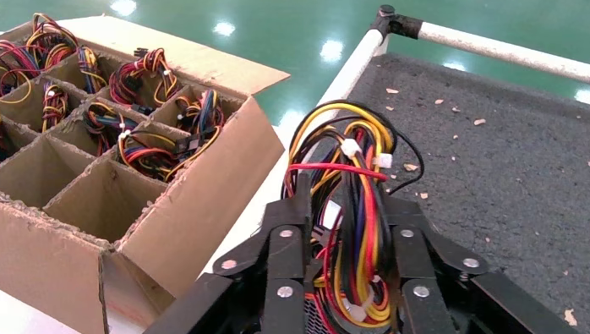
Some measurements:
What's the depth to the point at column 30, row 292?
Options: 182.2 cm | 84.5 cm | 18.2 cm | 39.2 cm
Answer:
39.2 cm
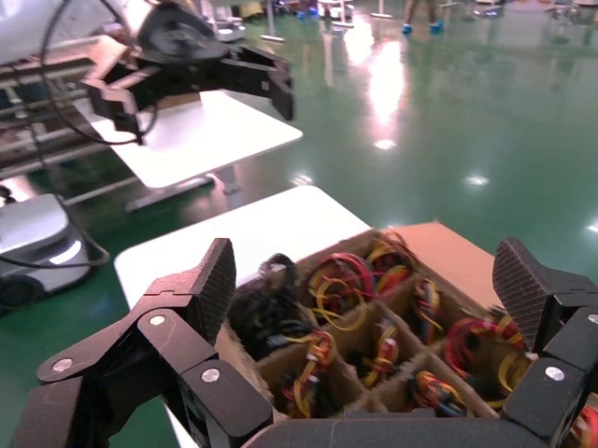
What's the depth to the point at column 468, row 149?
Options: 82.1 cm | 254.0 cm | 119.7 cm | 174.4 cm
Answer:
254.0 cm
